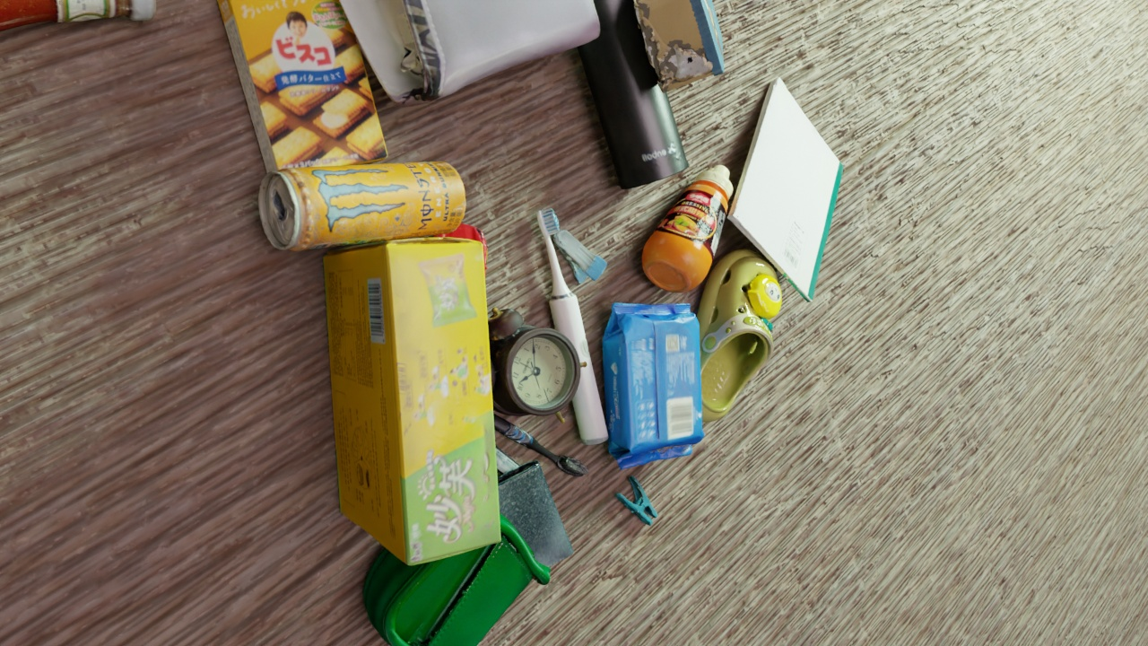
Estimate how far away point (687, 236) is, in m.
0.789
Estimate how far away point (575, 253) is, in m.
0.750
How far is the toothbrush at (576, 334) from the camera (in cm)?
75.5
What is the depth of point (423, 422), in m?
0.557
